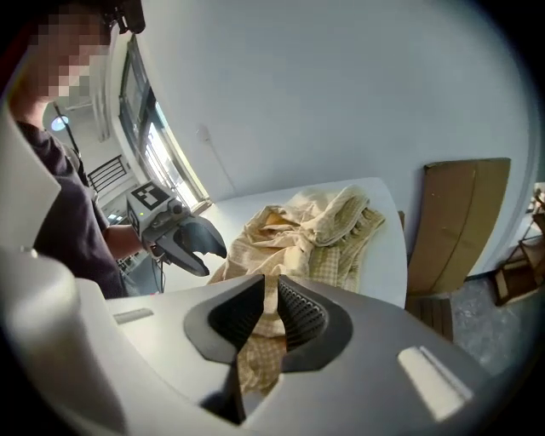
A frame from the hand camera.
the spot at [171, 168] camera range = 73.4 in
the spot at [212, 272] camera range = 10.4 in
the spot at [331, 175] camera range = 21.9 in
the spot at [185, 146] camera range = 35.7 in
